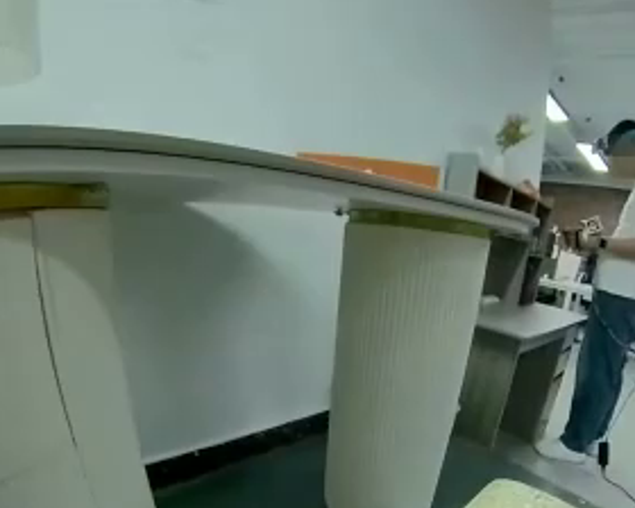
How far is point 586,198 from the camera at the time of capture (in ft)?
14.33

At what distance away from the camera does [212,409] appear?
0.85 metres

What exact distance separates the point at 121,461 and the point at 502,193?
1574mm

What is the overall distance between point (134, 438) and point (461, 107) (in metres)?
1.51

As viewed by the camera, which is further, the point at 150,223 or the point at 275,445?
the point at 275,445

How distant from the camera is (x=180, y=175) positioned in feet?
0.93

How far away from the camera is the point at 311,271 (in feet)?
3.27

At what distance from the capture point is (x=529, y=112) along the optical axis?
1.70 meters

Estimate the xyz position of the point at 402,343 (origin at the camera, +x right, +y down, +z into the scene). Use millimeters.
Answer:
(148, 152, 568)

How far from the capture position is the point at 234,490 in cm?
77.2

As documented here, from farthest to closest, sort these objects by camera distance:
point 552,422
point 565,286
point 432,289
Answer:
1. point 565,286
2. point 552,422
3. point 432,289

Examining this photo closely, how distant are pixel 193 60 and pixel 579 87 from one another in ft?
12.57

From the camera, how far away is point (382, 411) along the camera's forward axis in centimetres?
58.8

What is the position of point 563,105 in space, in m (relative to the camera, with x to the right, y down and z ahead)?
(2.684, -1.859, 3.406)

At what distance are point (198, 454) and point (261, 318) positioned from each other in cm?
42.5

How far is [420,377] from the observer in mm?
572

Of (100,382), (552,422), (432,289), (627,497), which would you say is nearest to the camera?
(100,382)

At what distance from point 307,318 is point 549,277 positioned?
11.339 ft

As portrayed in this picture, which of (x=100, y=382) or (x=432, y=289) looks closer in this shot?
(x=100, y=382)

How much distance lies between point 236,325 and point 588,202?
550.1 centimetres

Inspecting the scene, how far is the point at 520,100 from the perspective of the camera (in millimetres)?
1624

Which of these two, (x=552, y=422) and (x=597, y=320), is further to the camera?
(x=552, y=422)

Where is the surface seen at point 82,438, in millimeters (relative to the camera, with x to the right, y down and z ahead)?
(-258, 178, 295)
